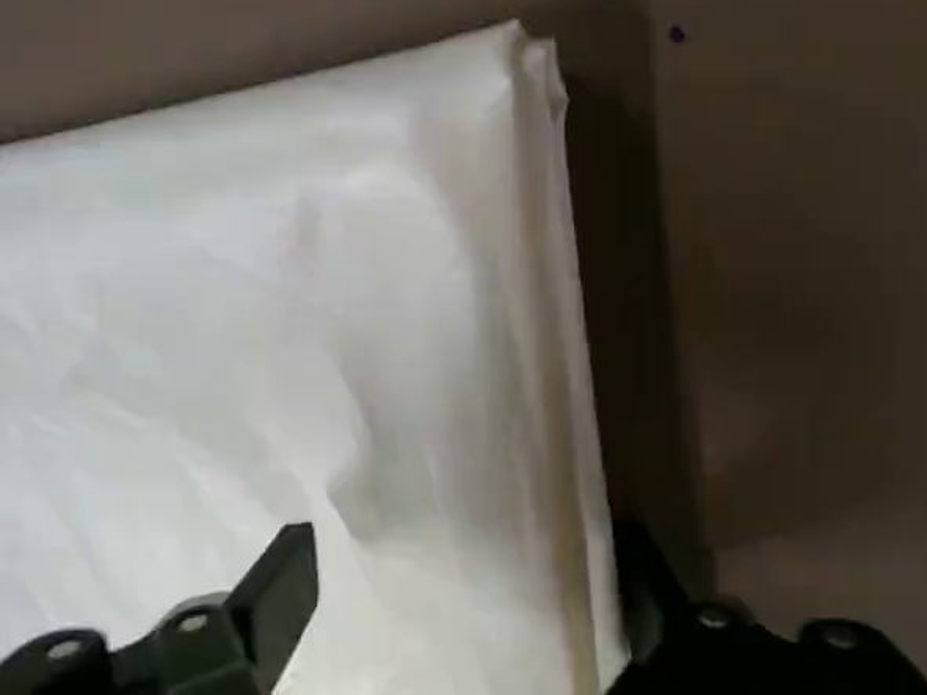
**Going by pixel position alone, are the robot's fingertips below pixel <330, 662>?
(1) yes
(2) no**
2

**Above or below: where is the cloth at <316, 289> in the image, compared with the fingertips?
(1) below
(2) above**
2

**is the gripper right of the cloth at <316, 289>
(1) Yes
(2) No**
1

